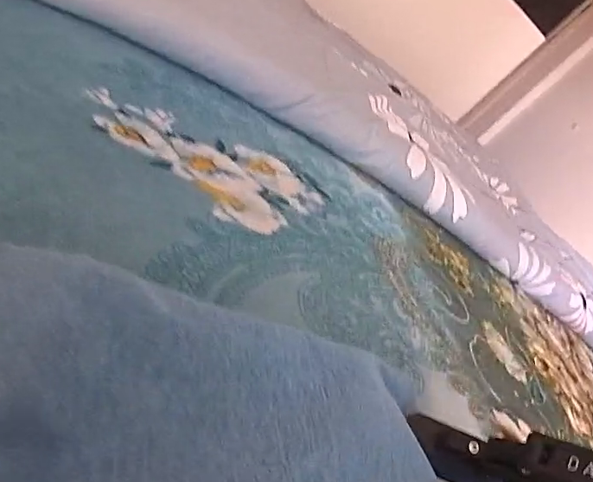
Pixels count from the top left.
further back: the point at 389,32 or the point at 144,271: point at 389,32
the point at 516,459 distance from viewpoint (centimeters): 22.0
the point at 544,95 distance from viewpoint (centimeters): 339.7
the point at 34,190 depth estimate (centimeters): 27.6
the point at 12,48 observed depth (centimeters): 37.8
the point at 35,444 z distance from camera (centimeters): 12.8
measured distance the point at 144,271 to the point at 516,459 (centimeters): 21.7
